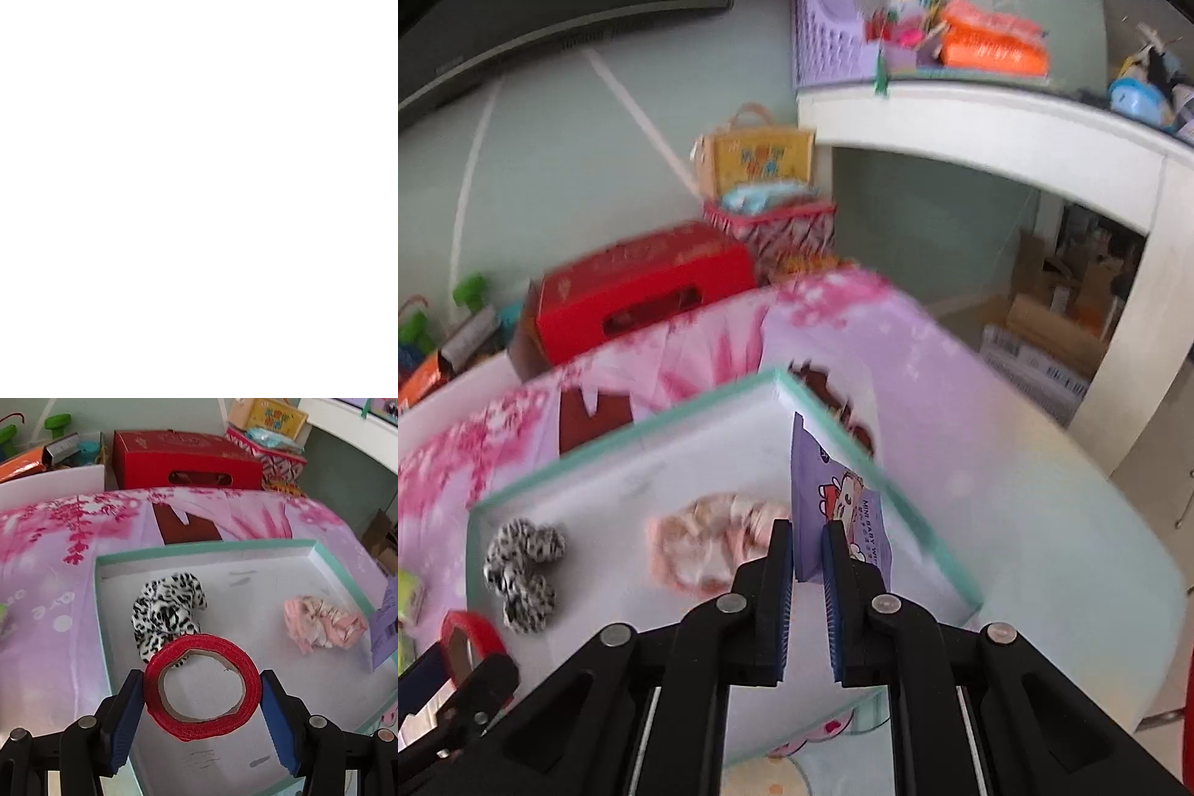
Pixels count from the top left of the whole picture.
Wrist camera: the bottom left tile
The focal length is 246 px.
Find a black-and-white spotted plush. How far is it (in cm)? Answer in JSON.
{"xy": [167, 610], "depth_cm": 16.8}
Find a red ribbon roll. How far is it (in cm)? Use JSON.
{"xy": [201, 721], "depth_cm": 10.7}
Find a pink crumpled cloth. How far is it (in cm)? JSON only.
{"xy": [321, 623], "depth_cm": 21.6}
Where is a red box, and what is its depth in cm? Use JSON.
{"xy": [185, 460], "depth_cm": 43.1}
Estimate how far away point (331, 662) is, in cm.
22.4
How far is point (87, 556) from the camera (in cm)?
24.8
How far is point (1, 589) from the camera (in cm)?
19.8
